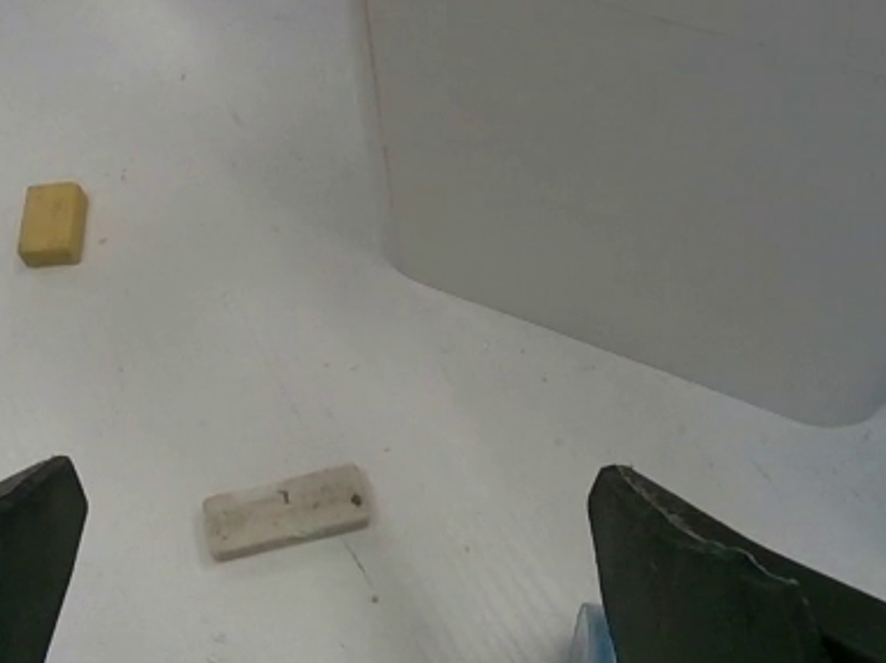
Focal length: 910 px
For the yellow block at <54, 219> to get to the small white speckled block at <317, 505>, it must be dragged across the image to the right.
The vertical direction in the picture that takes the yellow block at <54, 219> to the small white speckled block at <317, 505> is down.
